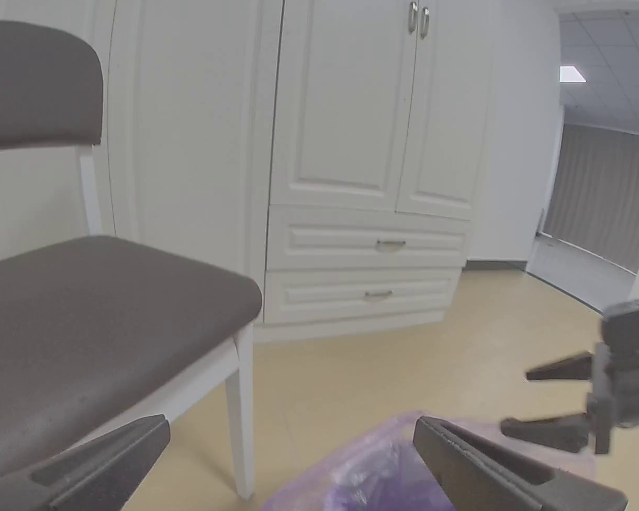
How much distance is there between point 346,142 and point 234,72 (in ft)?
1.10

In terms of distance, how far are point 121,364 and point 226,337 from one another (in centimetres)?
8.7

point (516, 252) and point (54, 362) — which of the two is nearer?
point (54, 362)

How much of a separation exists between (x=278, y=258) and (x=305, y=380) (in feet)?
1.18

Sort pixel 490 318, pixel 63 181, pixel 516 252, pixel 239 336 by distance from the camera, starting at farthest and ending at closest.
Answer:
pixel 516 252 → pixel 490 318 → pixel 63 181 → pixel 239 336

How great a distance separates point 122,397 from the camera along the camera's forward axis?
11.5 cm

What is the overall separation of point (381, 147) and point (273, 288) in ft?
1.71

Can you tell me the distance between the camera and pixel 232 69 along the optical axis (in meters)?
0.56

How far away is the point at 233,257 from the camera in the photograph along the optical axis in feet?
2.35

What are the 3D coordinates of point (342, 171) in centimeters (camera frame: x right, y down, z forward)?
(6.4, -23.4, 74.7)

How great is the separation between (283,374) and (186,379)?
579 mm

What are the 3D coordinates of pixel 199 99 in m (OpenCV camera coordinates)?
(-0.269, -0.375, 0.556)

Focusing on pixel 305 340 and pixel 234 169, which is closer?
pixel 234 169

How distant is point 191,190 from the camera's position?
0.62m

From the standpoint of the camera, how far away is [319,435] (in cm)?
53.9

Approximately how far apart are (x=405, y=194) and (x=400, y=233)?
4.83 inches

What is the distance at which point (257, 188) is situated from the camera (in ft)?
2.22

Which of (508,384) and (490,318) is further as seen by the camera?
(490,318)

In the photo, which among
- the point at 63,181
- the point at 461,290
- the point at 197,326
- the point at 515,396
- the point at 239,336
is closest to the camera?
the point at 197,326

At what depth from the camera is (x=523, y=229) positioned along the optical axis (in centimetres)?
201.5

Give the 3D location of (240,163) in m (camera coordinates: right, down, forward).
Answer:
(-0.190, -0.232, 0.643)

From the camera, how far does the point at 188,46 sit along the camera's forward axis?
0.50 m

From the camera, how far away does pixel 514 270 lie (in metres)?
2.19
